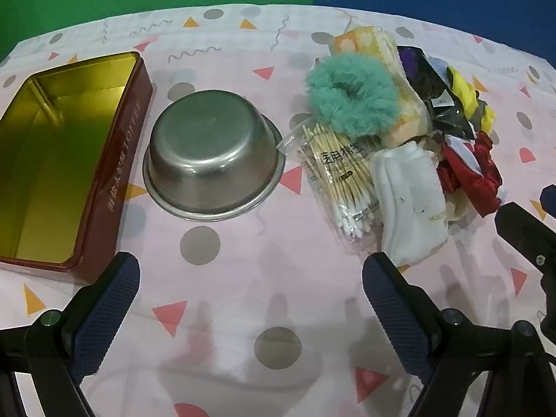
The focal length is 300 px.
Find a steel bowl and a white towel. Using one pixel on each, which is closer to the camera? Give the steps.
Steel bowl: pixel (213, 159), depth ≈ 21.7 cm
White towel: pixel (412, 201), depth ≈ 18.8 cm
Comparison: 18.8 < 21.7
Closer to the camera: white towel
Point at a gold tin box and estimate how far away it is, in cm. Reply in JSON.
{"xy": [45, 196], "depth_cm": 24.9}
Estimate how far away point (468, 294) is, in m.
0.18
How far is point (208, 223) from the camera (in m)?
0.23
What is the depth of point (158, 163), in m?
0.23
